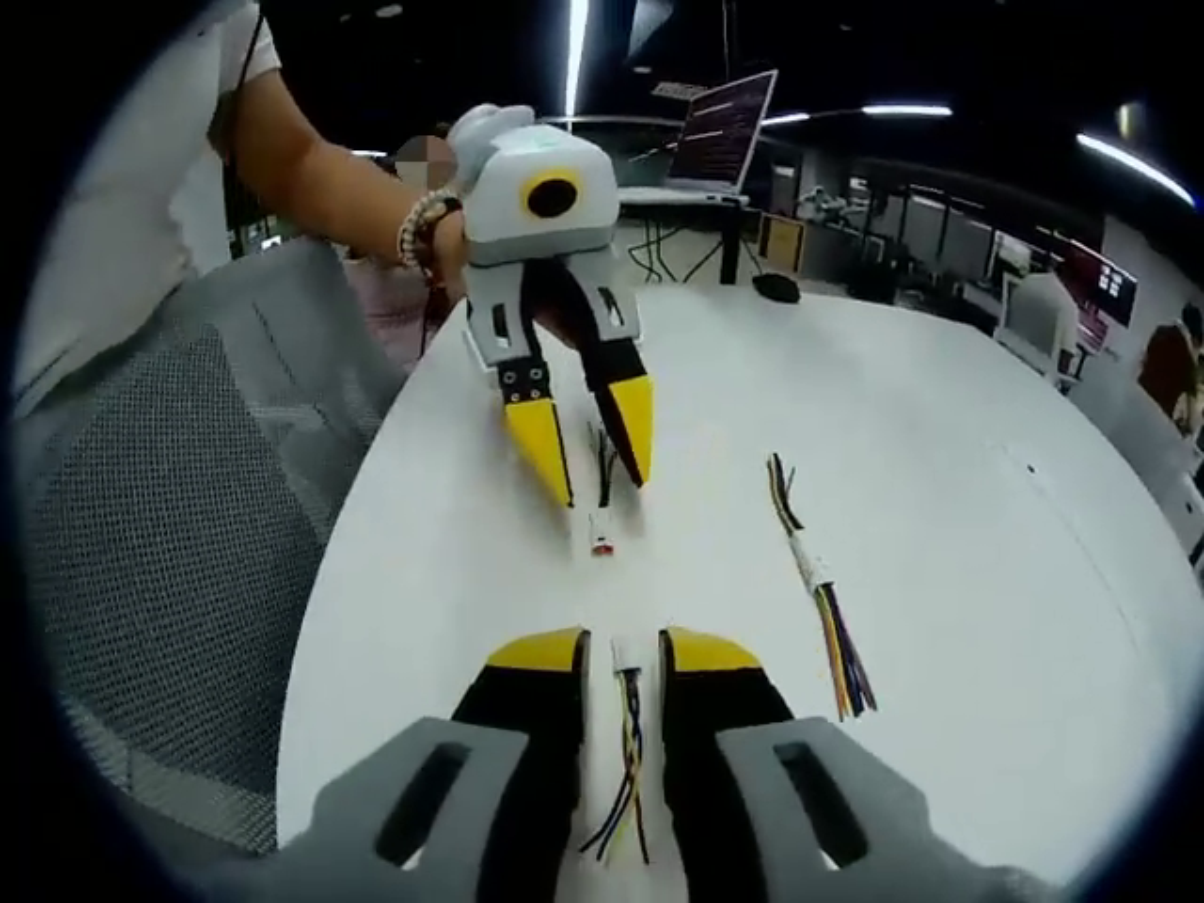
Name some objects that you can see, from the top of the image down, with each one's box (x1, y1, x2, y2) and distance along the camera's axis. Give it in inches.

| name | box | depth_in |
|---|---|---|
| laptop | [619, 70, 777, 205] | 20.6 |
| beaded bracelet | [397, 188, 461, 269] | 8.0 |
| black computer mouse | [752, 273, 800, 303] | 21.8 |

